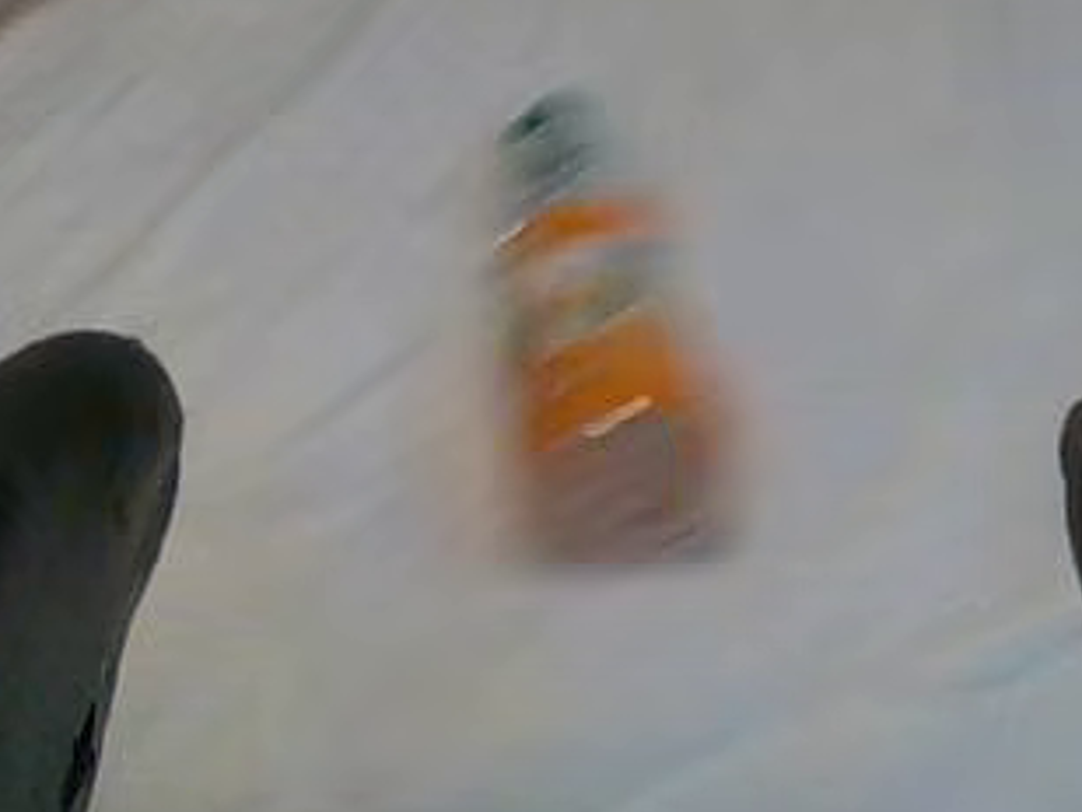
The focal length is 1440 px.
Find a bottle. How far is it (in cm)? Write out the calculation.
Location: (597, 348)
Edge pixels: (500, 337), (678, 320)
Size in pixels = sqrt((678 - 500)^2 + (337 - 320)^2) = 179 px
Physical size ≈ 4.9 cm
Distance from the camera = focal length * physical size / size in pixels = 1440 * 4.9 / 179 = 39.4 cm
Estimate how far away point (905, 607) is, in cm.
36.2
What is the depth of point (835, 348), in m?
0.438
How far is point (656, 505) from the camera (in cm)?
37.7
